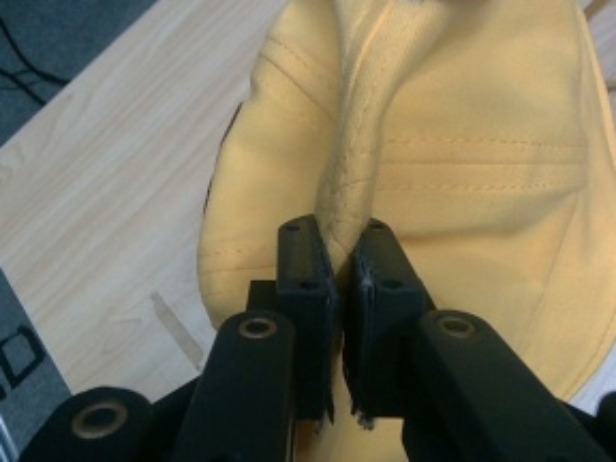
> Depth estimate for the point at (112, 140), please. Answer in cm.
Looks like 33.7 centimetres.
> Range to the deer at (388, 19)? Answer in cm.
I can't answer that: there isn't a deer in the photo.
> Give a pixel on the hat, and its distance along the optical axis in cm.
(433, 120), 13.6 centimetres
